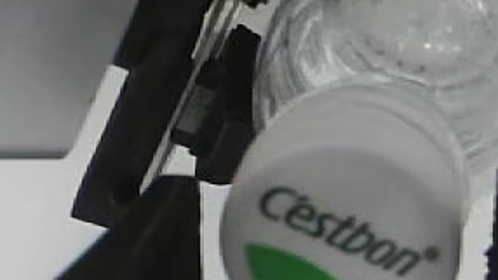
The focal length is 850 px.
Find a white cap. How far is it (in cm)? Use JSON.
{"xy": [345, 209], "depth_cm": 10.8}
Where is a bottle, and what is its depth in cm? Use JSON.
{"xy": [357, 272], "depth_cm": 11.0}
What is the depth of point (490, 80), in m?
0.17
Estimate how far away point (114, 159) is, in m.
0.22
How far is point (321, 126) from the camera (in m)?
0.11
